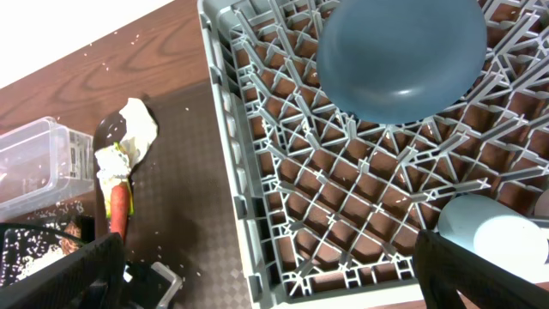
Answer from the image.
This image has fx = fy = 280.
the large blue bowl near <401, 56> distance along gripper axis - 0.254 meters
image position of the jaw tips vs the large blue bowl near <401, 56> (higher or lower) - lower
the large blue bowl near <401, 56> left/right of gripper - right
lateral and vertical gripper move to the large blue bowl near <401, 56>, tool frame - right 0.142 meters and up 0.041 meters
